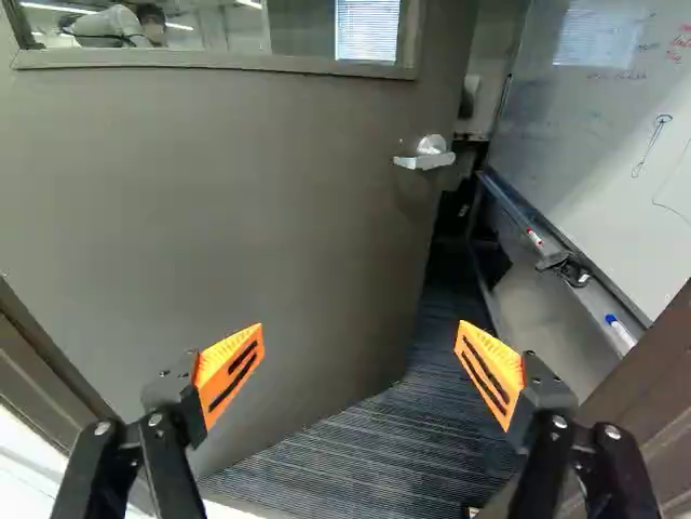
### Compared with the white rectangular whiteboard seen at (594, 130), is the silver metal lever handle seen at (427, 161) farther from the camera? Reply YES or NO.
NO.

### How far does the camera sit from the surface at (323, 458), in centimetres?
Around 95.8 centimetres.

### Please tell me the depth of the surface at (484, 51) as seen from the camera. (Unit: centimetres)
Around 252.7 centimetres.

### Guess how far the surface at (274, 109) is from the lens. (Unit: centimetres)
Around 46.1 centimetres.

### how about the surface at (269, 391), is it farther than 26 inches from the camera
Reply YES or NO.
YES.

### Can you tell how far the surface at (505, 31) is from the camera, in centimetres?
Around 241.5 centimetres.

